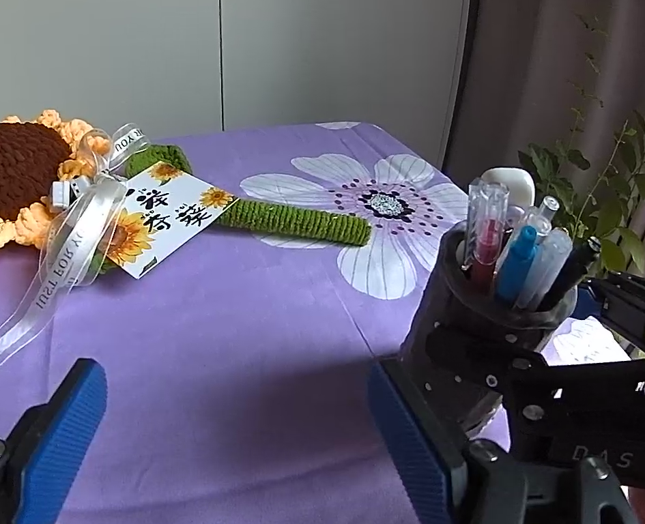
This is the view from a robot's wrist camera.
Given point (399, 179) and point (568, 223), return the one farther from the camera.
point (568, 223)

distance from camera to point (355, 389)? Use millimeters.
232

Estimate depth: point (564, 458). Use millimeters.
108

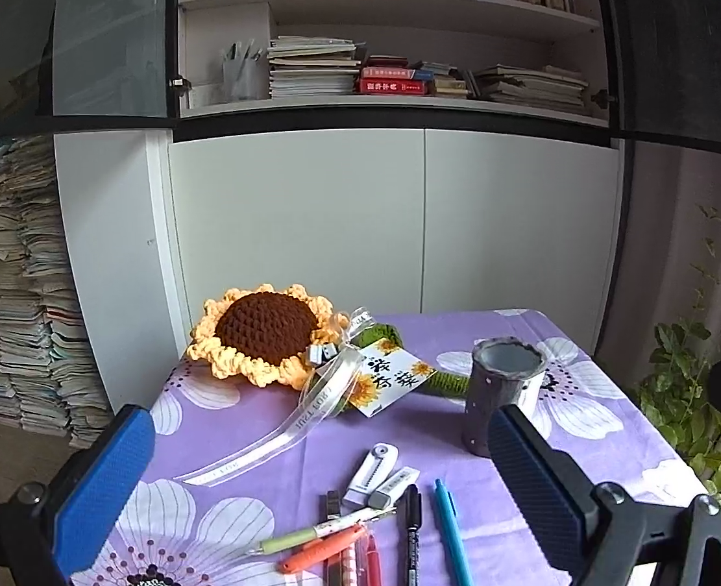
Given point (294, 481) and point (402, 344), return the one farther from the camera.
point (402, 344)

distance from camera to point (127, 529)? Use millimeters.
246

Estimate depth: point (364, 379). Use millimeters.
434

